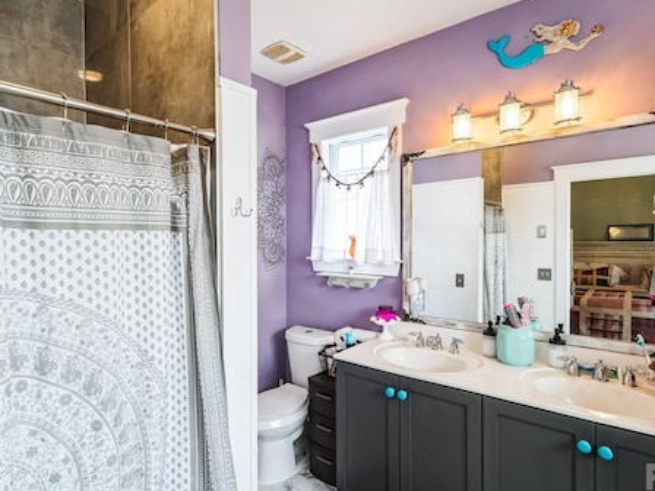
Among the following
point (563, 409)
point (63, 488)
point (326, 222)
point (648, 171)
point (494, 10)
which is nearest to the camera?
point (63, 488)

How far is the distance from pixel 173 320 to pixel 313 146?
1.92m

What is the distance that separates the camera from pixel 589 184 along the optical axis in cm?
178

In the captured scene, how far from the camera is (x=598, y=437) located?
132 cm

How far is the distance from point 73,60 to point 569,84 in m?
2.47

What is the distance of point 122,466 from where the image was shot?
1.02m

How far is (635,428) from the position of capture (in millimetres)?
1254

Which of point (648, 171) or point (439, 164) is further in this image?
point (439, 164)

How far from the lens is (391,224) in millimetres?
2447

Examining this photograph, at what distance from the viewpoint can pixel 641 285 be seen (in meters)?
1.68

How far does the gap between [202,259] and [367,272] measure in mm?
1527

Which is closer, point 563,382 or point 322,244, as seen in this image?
point 563,382

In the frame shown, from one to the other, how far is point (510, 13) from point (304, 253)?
1943 millimetres

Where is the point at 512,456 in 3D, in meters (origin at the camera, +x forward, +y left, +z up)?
(1.49, -0.72, -0.82)

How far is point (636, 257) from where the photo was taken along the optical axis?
1680 mm

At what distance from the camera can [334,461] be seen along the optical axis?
7.24 ft

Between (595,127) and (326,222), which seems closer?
(595,127)

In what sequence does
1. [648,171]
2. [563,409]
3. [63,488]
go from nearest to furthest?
[63,488] < [563,409] < [648,171]

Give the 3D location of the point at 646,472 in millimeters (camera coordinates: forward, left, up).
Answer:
(1245, -1035, -735)

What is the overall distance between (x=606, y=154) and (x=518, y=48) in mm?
697

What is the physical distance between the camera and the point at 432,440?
170cm

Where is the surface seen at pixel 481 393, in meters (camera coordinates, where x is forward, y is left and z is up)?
(1.55, -0.62, -0.60)

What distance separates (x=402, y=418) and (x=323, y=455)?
748mm
